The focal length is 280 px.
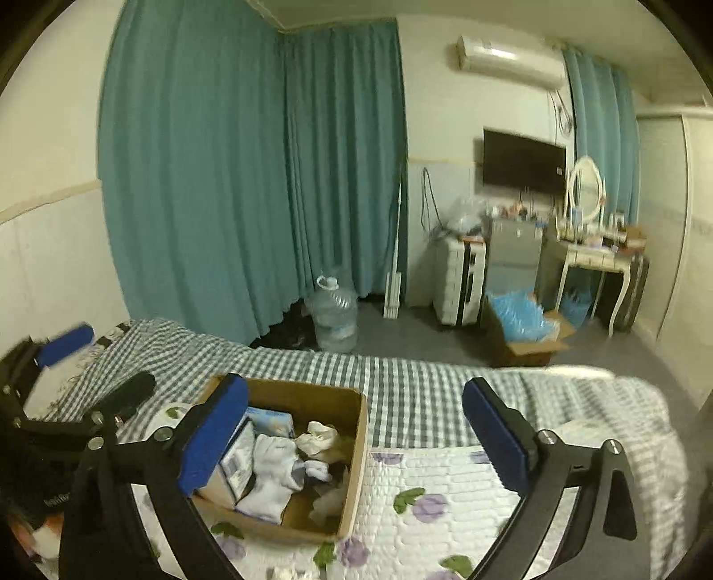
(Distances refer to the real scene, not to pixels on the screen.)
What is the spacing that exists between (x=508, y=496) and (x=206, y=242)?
1401 millimetres

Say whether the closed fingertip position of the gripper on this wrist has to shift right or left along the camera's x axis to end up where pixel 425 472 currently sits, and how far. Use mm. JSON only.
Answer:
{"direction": "right", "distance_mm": 96}

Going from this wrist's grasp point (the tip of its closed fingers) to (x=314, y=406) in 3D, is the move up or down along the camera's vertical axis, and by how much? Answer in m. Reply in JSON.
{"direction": "down", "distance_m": 0.110}

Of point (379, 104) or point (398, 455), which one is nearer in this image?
point (398, 455)

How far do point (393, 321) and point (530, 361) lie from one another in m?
1.045

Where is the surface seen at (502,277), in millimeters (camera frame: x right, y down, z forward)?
(961, -143, 1621)

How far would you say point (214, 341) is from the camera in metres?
0.630

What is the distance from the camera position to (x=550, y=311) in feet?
5.110

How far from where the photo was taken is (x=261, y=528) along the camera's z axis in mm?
192

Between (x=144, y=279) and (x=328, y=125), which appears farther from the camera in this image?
(x=328, y=125)

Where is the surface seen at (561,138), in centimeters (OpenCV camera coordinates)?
(162.9, -127.7, 142.7)

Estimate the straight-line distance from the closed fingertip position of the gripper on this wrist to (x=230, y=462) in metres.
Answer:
0.241

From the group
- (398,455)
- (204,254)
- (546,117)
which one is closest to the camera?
(398,455)

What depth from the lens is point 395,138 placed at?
180.3 centimetres

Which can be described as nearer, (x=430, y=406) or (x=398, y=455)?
(x=398, y=455)

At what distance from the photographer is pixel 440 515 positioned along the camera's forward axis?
260 mm

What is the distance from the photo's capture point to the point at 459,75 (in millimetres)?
1428

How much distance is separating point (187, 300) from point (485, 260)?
1.703 metres

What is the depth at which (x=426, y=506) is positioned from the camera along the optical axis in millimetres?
276

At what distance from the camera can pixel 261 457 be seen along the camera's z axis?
11.73 inches

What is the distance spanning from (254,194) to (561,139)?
233.4cm

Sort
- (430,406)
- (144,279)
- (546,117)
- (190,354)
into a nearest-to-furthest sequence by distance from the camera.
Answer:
(430,406) < (190,354) < (144,279) < (546,117)

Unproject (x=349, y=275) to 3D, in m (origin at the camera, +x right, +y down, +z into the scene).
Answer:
(-0.056, -0.203, 2.288)

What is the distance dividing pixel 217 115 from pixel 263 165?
552mm

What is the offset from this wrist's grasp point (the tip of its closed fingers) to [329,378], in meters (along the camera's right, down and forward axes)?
(-0.050, 0.110, 0.371)

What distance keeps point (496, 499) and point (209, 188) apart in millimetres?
1489

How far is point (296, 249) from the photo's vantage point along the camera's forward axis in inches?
85.97
